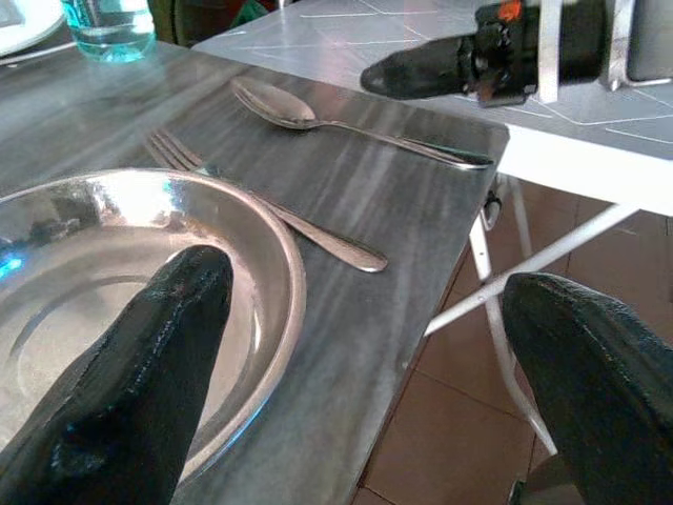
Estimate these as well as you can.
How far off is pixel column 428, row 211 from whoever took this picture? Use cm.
Pixel column 428, row 211 sits about 24.9 centimeters away.

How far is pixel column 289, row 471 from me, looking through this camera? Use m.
Maybe 0.145 meters.

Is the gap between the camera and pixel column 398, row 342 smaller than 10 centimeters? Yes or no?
no

